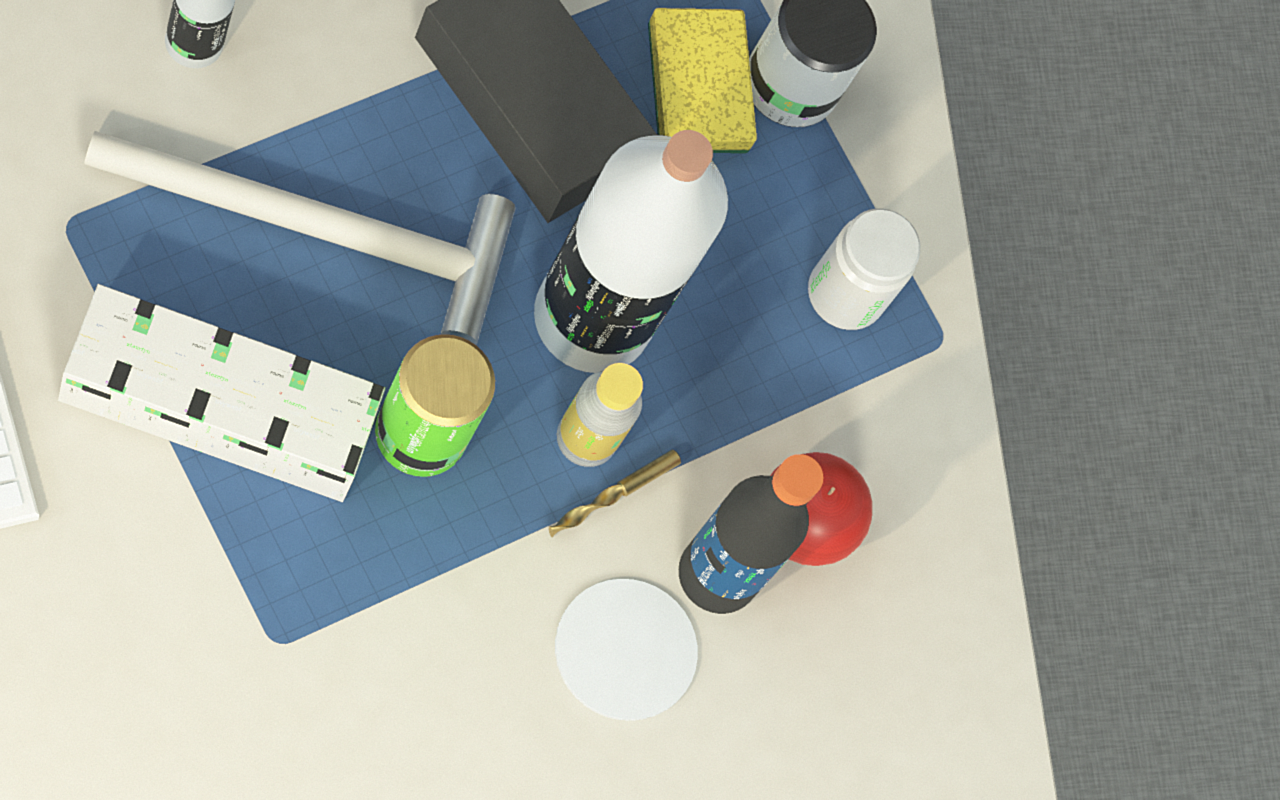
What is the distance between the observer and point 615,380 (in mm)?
2489

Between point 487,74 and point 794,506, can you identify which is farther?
point 487,74

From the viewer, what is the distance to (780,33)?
261.6cm

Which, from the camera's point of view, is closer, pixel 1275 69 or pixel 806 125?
pixel 806 125

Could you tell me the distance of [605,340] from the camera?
2551 millimetres

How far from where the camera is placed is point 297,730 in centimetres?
248.4

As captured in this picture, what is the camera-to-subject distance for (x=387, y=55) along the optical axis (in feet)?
8.734

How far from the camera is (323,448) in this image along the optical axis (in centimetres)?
249.0

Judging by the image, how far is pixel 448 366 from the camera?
96.92 inches

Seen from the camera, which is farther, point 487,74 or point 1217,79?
point 1217,79

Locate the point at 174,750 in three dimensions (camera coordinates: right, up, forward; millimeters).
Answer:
(-316, -238, 2462)

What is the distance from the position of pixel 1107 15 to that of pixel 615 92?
109.6cm

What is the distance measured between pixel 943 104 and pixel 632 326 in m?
0.366

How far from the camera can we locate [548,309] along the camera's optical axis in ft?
8.454

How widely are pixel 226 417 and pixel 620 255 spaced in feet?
0.978

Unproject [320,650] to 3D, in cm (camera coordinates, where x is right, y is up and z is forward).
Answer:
(-22.1, -17.3, 250.6)

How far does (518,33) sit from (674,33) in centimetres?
12.9
